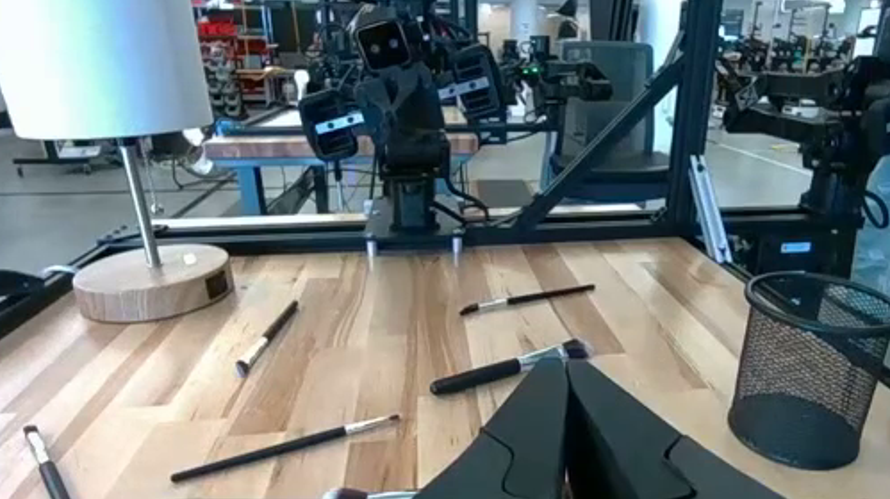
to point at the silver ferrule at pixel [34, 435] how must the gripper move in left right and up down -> 328 mm left, then 161 mm down
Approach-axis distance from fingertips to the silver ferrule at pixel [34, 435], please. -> 221 mm
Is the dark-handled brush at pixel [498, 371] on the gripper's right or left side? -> left
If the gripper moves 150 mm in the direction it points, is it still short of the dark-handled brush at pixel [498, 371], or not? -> yes
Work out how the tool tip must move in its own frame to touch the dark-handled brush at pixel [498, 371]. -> 28 mm left, then 157 mm down, then 304 mm forward
